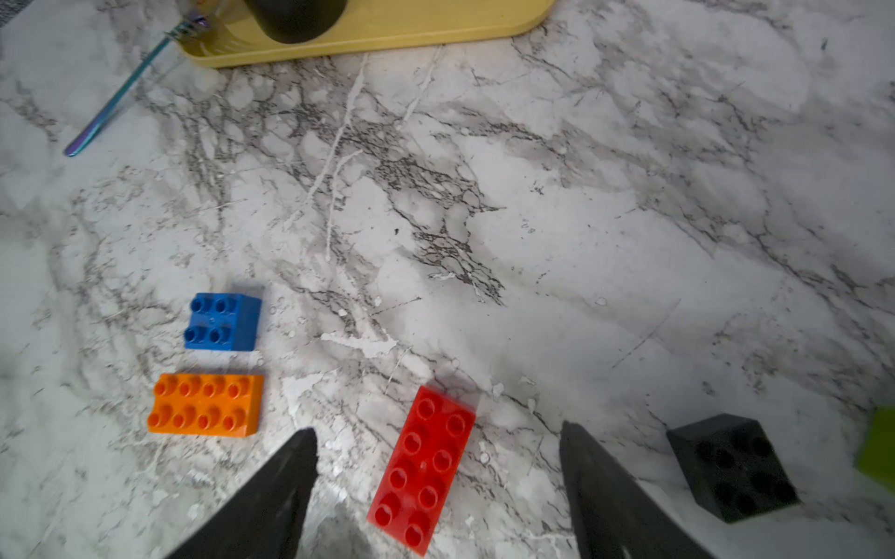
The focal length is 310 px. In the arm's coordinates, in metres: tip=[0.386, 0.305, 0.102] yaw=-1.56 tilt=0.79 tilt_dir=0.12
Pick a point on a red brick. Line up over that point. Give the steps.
Red brick: pixel (420, 469)
Spot straight below the gripper: (453, 423)
Error right in the image ≈ -0.016 m
Error up in the image ≈ -0.020 m
Image right, in the arm's axes = (cos(yaw), sin(yaw)) = (cos(-1.56), sin(-1.56)) = (0.011, -1.000)
Image up, in the arm's axes = (-sin(yaw), cos(yaw)) = (1.000, 0.011)
Move = error right × image right + error up × image up = -0.016 × (0.011, -1.000) + (-0.020) × (1.000, 0.011) = (-0.020, 0.016) m
Goal = tip + move = (0.386, 0.305) + (-0.020, 0.016) = (0.366, 0.321) m
Distance to move = √((-0.020)² + 0.016²) = 0.026 m
Lined up already (within 0.02 m)? 0.026 ≥ 0.02, so no
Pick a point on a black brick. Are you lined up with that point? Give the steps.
Black brick: pixel (730, 466)
Spot straight below the gripper: (453, 423)
Error right in the image ≈ 0.122 m
Error up in the image ≈ -0.014 m
Image right, in the arm's axes = (cos(yaw), sin(yaw)) = (cos(-1.56), sin(-1.56)) = (0.011, -1.000)
Image up, in the arm's axes = (-sin(yaw), cos(yaw)) = (1.000, 0.011)
Move = error right × image right + error up × image up = 0.122 × (0.011, -1.000) + (-0.014) × (1.000, 0.011) = (-0.013, -0.122) m
Goal = tip + move = (0.386, 0.305) + (-0.013, -0.122) = (0.373, 0.183) m
Distance to move = √((-0.013)² + (-0.122)²) = 0.123 m
Lined up (within 0.02 m)? 0.123 ≥ 0.02, so no
